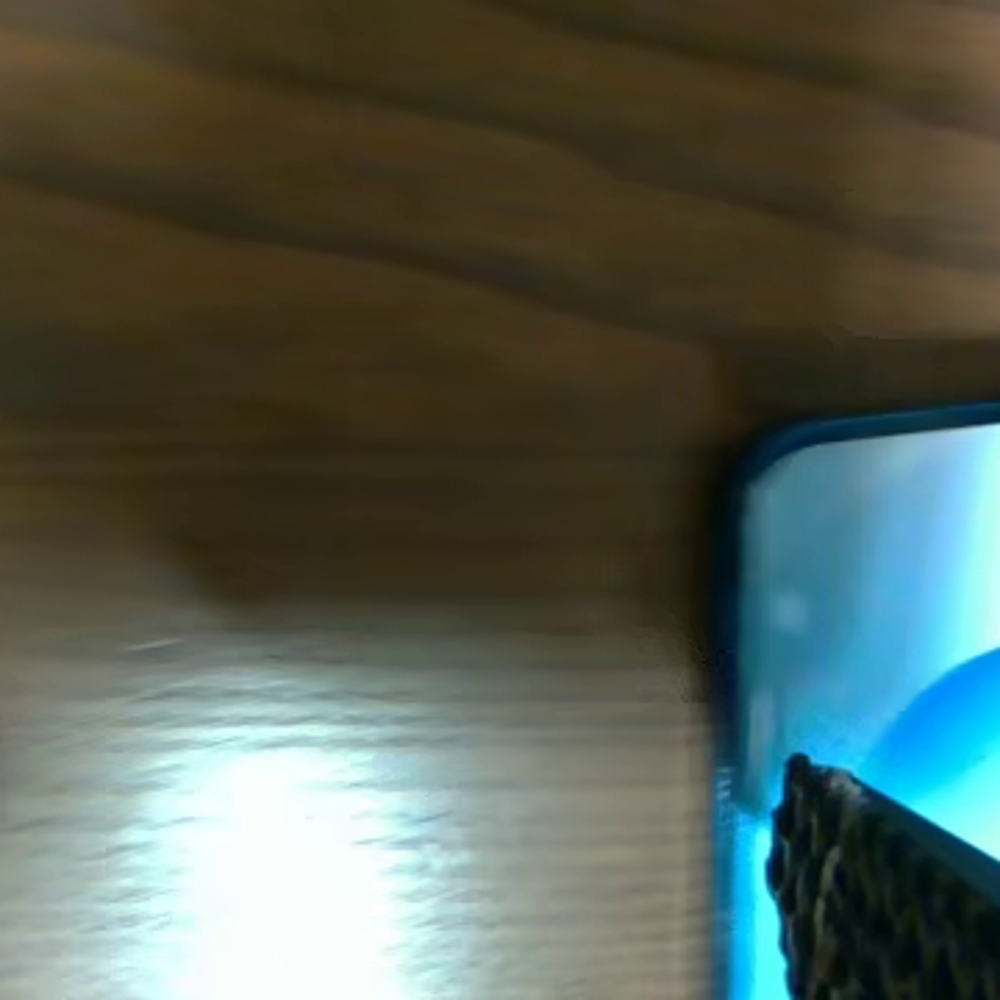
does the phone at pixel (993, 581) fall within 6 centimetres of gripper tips no
